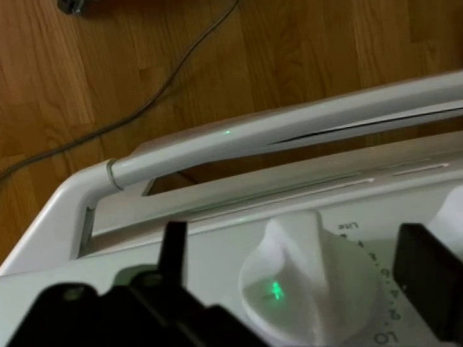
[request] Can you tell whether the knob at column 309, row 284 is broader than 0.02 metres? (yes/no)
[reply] Yes
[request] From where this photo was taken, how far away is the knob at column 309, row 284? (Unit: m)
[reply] 0.154 metres
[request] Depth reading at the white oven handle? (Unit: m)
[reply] 0.266 metres
